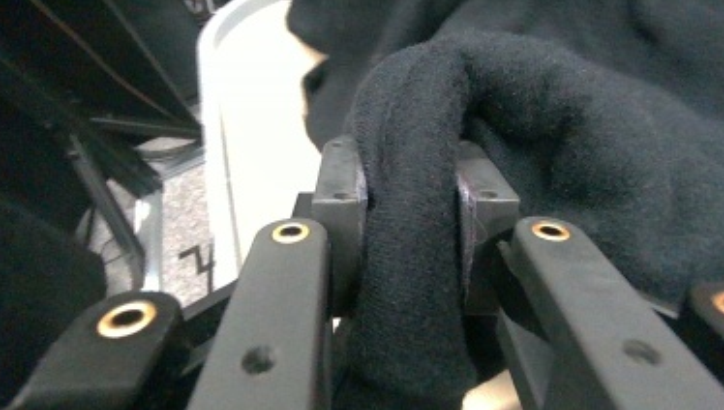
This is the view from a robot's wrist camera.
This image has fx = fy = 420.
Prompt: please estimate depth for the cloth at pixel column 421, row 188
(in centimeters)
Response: It's about 8.9 centimeters away.

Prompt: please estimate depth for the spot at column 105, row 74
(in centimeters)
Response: It's about 111.9 centimeters away.

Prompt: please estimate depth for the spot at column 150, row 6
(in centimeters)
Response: It's about 116.0 centimeters away.

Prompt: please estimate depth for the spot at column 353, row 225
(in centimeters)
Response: It's about 8.4 centimeters away.

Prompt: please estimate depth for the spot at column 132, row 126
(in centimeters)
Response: It's about 121.4 centimeters away.

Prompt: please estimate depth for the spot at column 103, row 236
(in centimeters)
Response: It's about 121.9 centimeters away.

